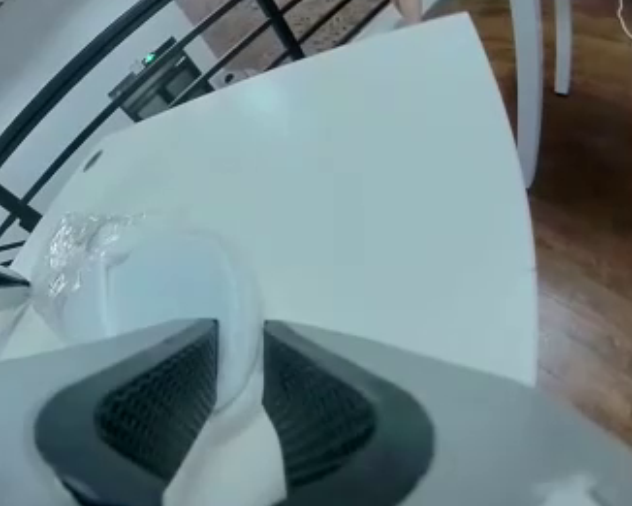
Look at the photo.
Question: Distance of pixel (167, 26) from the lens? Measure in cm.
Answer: 385.9

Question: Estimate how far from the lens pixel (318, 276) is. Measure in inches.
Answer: 7.2

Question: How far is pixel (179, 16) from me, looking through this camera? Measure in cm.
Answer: 390.7

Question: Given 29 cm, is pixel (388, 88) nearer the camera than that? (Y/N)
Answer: Y

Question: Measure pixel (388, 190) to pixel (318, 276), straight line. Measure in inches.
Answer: 2.7

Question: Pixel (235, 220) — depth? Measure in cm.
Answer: 23.3

